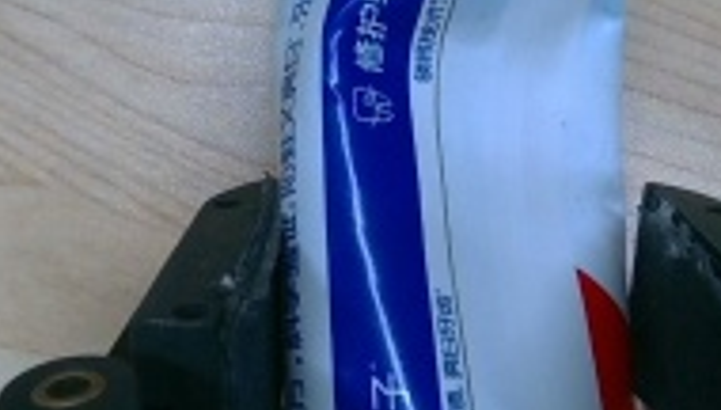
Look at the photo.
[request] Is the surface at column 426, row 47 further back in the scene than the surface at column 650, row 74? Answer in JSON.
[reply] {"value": false}
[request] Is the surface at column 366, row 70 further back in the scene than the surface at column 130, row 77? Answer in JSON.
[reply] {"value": false}
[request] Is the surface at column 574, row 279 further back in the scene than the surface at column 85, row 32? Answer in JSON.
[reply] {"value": false}
